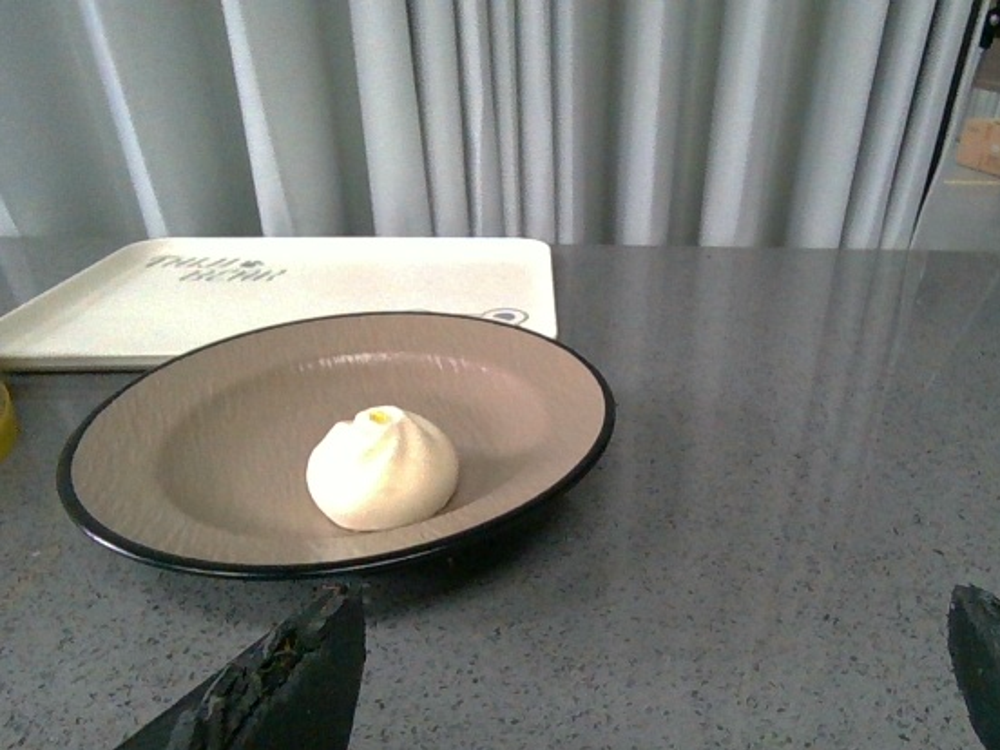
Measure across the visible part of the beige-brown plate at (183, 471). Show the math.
True size: about 20.9 cm
Edge pixels: (59, 477), (613, 413)
Size in the image = sqrt((613 - 59)^2 + (477 - 413)^2) = 558 px
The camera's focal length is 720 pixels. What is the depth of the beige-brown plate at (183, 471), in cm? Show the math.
Distance = focal length * true size / size in the image = 720 * 20.9 / 558 = 27.0 cm
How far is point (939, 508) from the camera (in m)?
0.337
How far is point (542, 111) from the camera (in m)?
0.656
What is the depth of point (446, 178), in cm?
68.5
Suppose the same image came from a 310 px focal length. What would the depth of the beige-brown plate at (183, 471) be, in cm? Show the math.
Distance = focal length * true size / size in the image = 310 * 20.9 / 558 = 11.6 cm
